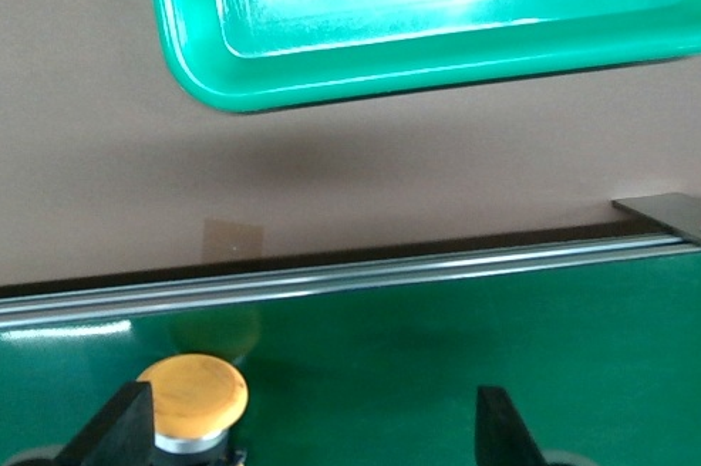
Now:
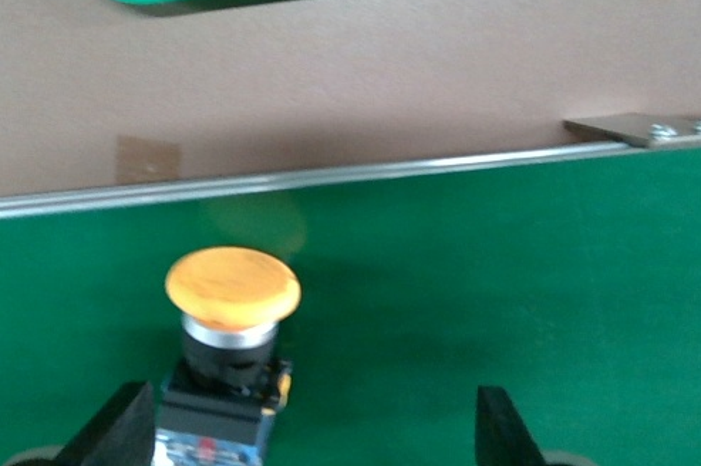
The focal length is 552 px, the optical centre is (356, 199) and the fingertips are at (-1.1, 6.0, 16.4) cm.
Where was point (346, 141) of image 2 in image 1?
[412, 220]
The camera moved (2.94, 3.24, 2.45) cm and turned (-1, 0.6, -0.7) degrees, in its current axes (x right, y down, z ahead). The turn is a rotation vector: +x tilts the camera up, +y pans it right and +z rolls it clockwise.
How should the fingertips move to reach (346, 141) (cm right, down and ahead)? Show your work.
In image 1: (412, 220)
Lens distortion: small
Corrected for the turn = (412, 220) rotated by (1, -0.6, 0.7) degrees = (406, 211)
Shift in y = 211 − 141 = 70 px
Pixels from centre = 211 − 199 = 12 px
Depth = (focal length × move down − pixels from centre × move ahead) / shift = (552 × 3.24 − 12 × 2.45) / 70 = (1788.48 − 29.4) / 70 = 1759.08 / 70 = 25.1 cm
Right of the camera = (x − centre x) × depth / focal length = (346 − 356) × 25.1 / 552 = -0.5 cm
Down from the camera = (y − centre y) × depth / focal length = (141 − 199) × 25.1 / 552 = -2.6 cm
From the fingertips = (right, down, depth) − fingertips = (-0.5, -2.6, 25.1) − (-1.1, 6.0, 16.4) = (0.6, -8.6, 8.7) cm
Is that point where the fingertips would close? no
